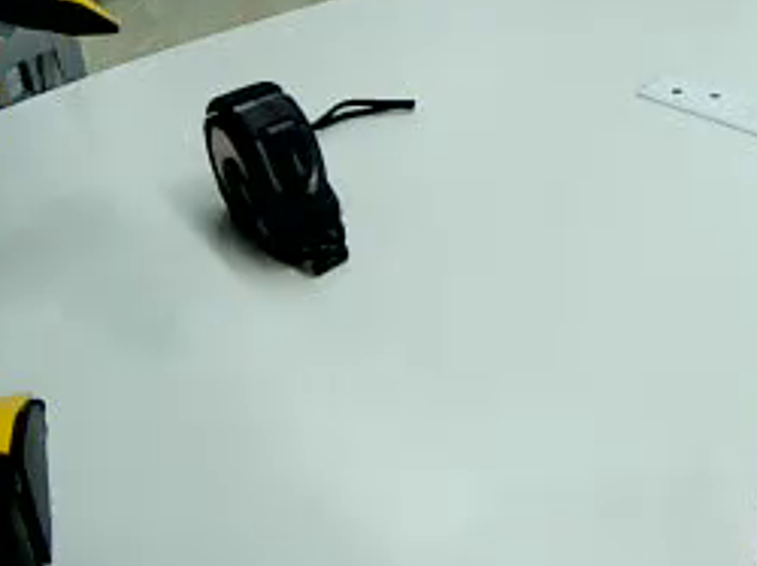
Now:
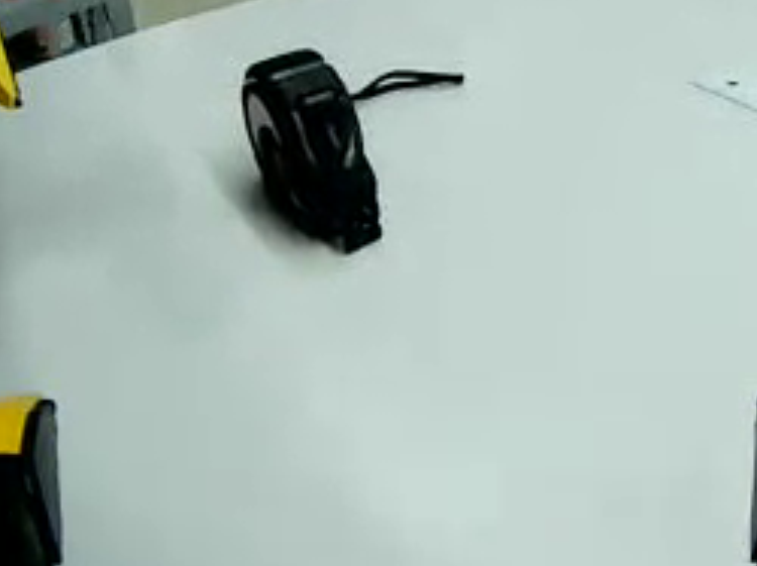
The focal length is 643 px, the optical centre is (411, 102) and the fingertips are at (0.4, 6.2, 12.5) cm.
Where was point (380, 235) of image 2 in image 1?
[346, 257]
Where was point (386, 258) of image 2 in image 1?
[354, 278]
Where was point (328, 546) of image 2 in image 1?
[318, 552]
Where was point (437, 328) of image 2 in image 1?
[409, 340]
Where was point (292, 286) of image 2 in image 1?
[262, 308]
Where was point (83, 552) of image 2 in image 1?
out of view
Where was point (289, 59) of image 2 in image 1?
[249, 91]
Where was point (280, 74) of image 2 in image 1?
[242, 106]
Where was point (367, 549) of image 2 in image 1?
[357, 553]
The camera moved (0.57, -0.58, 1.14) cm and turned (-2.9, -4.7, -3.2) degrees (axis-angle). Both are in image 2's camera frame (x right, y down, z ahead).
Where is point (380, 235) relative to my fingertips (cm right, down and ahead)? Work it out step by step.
Match in image 1: (346, 257)
Lens distortion: too large to triangulate
Depth ≈ 33.4 cm
Right of the camera = (x - centre x) × depth / focal length = (380 - 411) × 33.4 / 643 = -1.6 cm
Down from the camera = (y - centre y) × depth / focal length = (235 - 102) × 33.4 / 643 = 6.9 cm
Offset = (right, down, depth) - fingertips = (-1.6, 6.9, 33.4) - (0.4, 6.2, 12.5) = (-2.0, 0.7, 20.9) cm
Would closing now pinch that exact spot? no
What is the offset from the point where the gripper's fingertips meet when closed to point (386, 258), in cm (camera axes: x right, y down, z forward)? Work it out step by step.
Match in image 1: (354, 278)
Lens distortion: too large to triangulate
Depth ≈ 32.1 cm
Right of the camera ≈ -1.3 cm
Down from the camera ≈ 8.0 cm
Offset = (right, down, depth) - fingertips = (-1.3, 8.0, 32.1) - (0.4, 6.2, 12.5) = (-1.7, 1.8, 19.6) cm
Would closing now pinch that exact spot? no
